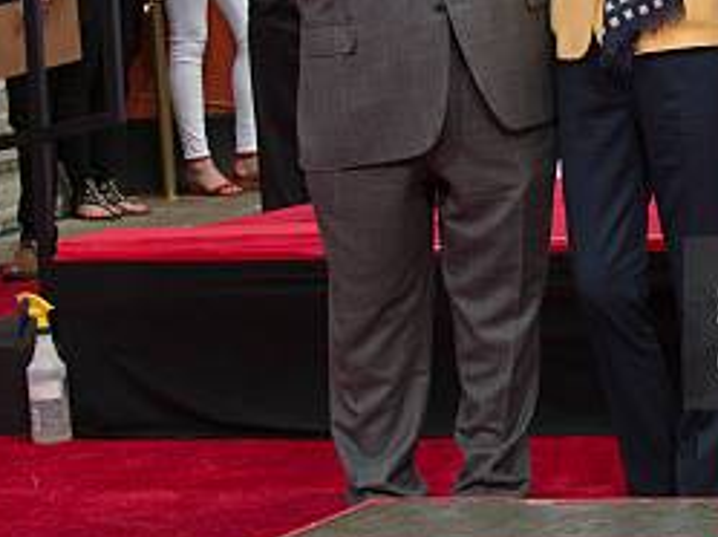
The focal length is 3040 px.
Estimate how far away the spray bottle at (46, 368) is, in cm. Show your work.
Opposite edges: (39, 293), (51, 445)
True span: about 30.8 cm
Apparent span = sqrt((51 - 39)^2 + (445 - 293)^2) = 152 px
Depth = focal length * true span / apparent span = 3040 * 30.8 / 152 = 616.0 cm
